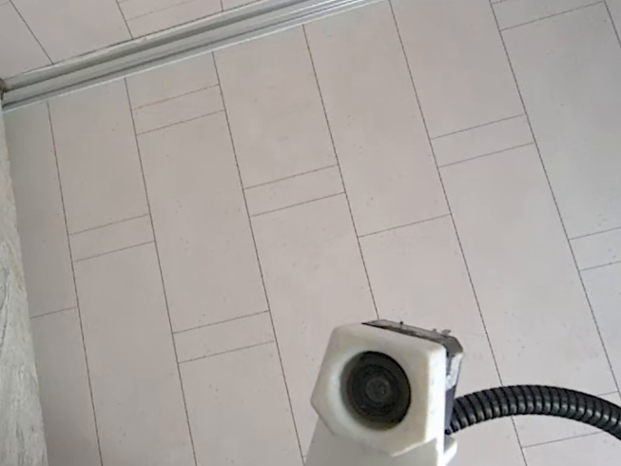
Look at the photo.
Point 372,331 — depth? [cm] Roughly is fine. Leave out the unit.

21

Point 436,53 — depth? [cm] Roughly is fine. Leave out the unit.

92

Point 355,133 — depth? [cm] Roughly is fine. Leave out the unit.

90

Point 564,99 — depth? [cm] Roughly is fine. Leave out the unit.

91

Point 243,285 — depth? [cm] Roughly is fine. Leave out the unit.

85

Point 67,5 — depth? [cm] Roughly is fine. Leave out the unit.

78

